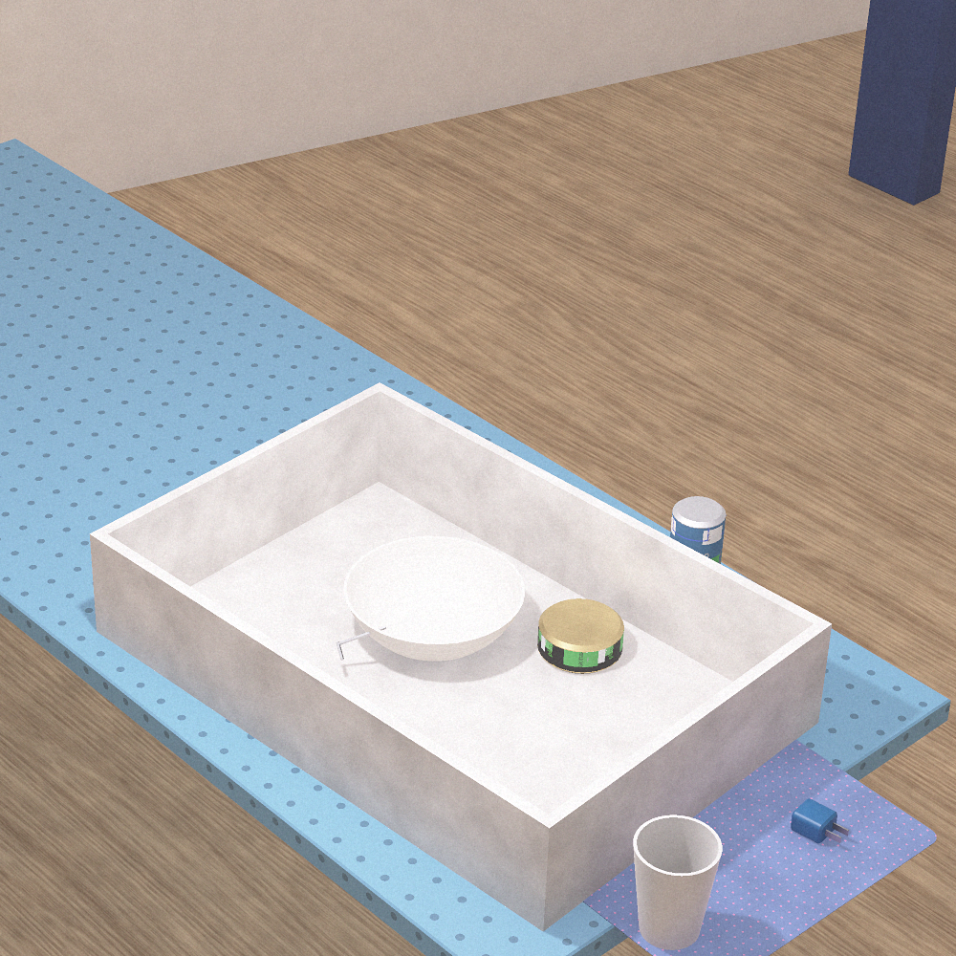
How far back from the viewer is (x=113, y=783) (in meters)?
3.20

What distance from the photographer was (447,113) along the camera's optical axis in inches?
190.46

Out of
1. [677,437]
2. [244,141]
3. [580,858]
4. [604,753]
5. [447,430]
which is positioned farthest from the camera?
[244,141]

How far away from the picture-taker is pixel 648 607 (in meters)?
2.48

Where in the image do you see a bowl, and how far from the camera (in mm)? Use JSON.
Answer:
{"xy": [434, 596], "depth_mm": 2524}

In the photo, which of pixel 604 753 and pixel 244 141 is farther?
pixel 244 141

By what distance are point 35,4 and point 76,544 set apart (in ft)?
6.36

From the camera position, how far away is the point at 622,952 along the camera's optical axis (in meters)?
2.97

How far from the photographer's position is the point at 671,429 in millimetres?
3938

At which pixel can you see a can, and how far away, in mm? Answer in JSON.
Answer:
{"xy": [580, 636], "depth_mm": 2432}

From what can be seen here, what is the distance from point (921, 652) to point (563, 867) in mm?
1463

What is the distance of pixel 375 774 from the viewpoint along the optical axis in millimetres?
2229

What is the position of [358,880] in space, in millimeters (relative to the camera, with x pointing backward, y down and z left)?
(-2194, 357, 106)

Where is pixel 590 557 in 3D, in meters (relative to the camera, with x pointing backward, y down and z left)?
(-2.511, 0.081, -0.114)

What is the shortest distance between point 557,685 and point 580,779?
0.14 metres

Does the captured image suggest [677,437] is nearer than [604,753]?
No

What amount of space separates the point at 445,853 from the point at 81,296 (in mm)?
1095

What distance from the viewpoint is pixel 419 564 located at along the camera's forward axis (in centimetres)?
252.8

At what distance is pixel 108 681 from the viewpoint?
2416 mm
